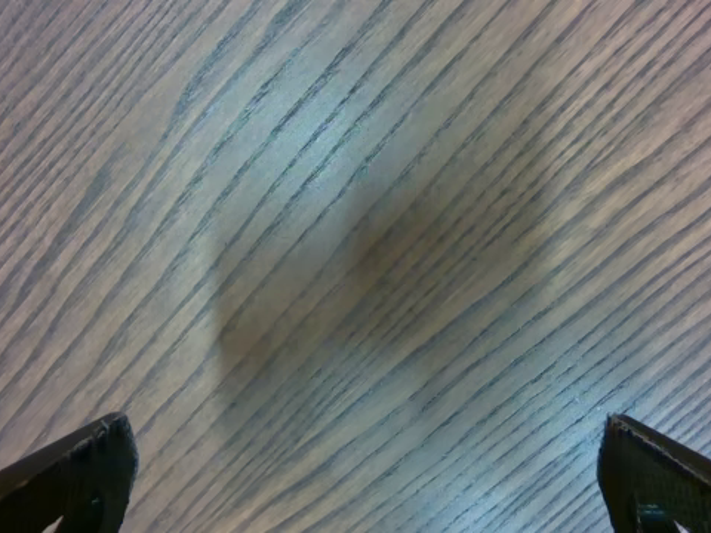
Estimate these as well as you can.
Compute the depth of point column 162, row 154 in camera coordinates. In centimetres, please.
16.8
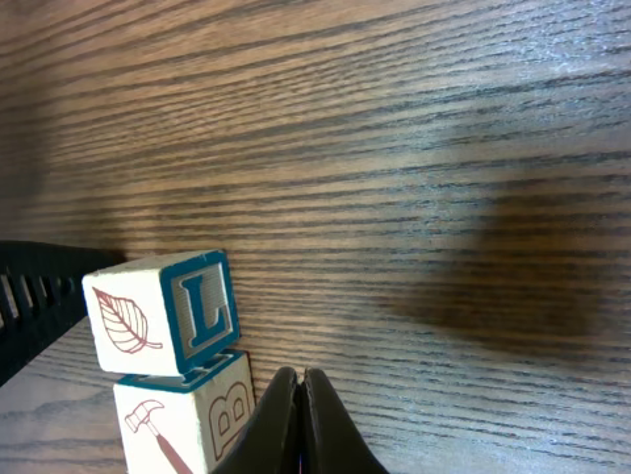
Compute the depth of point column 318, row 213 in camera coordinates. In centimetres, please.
12.1
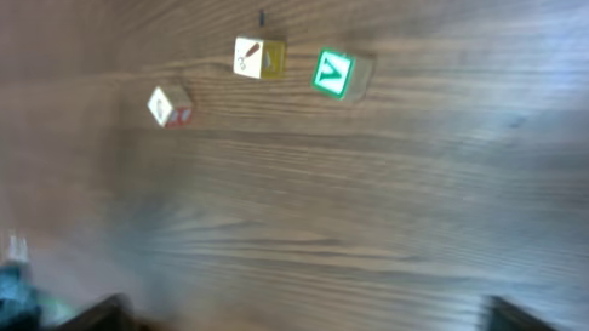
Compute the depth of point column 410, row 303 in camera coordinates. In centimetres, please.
30.4
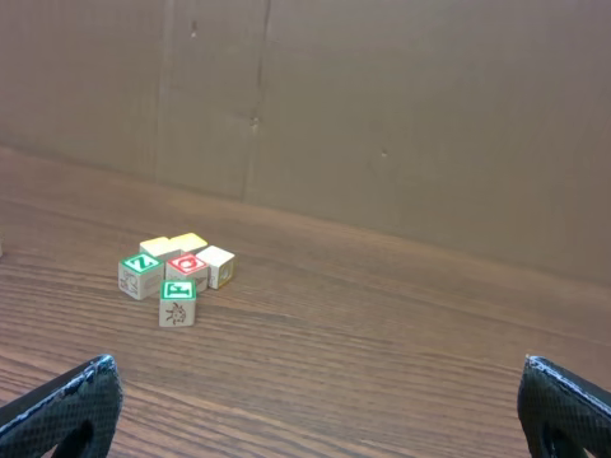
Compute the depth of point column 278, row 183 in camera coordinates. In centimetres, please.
63.3
